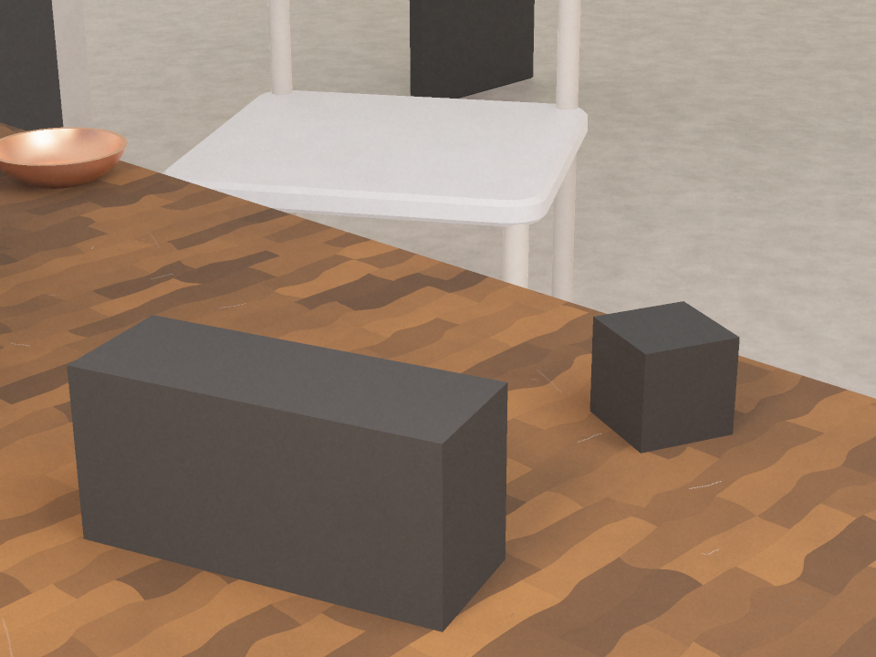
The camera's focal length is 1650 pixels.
Depth-wise, of the bowl and the block located at (663, 376), the nearer is the block.
The physical width of the block located at (663, 376) comes out to six centimetres.
A straight line from the bowl located at (60, 151) to the block located at (663, 376) would be forty-eight centimetres long.
